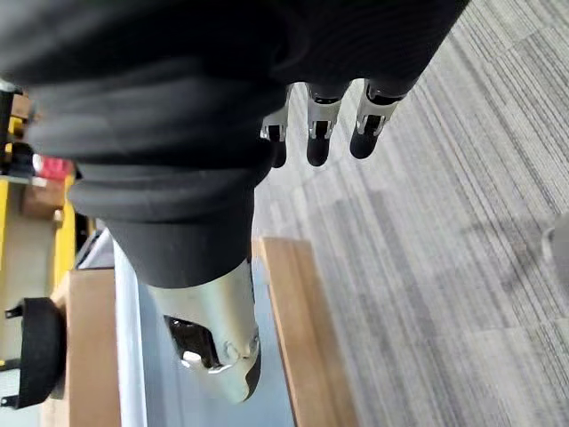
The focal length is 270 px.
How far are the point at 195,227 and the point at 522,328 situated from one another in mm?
596

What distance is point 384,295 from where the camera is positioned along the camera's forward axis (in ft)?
1.985

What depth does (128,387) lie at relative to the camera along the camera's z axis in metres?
0.333

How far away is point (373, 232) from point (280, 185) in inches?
13.43

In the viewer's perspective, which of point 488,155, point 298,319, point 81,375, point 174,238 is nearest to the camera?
point 174,238

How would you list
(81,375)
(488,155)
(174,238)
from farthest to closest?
1. (488,155)
2. (81,375)
3. (174,238)

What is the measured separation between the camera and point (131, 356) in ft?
1.153

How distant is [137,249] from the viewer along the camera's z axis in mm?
66

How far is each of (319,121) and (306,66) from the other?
8.7cm

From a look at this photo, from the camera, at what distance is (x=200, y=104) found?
0.156 feet

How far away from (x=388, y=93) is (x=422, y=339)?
58.3 cm

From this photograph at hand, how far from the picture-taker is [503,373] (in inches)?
17.92

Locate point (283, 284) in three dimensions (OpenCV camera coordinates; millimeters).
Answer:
(13, 149, 661)

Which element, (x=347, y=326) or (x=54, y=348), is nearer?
(x=54, y=348)

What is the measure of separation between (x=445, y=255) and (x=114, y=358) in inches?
22.88

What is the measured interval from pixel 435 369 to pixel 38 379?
63.1cm

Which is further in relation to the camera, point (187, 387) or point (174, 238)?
point (187, 387)

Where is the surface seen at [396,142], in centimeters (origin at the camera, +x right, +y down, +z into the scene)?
(26.9, -18.2, 61.3)

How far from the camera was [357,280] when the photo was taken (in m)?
0.651

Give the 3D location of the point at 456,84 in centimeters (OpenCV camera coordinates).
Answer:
(35.4, -27.6, 53.7)

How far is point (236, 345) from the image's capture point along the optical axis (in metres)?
0.087

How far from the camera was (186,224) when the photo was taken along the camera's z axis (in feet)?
0.200
